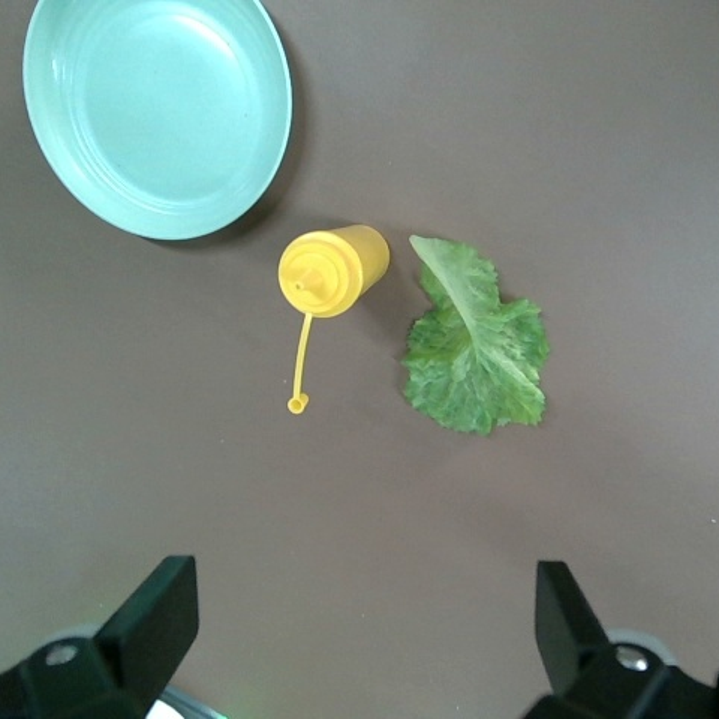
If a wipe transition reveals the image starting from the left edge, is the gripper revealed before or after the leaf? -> before
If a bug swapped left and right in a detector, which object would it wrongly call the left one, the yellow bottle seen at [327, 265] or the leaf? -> the leaf
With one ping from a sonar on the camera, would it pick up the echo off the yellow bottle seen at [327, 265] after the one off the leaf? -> no
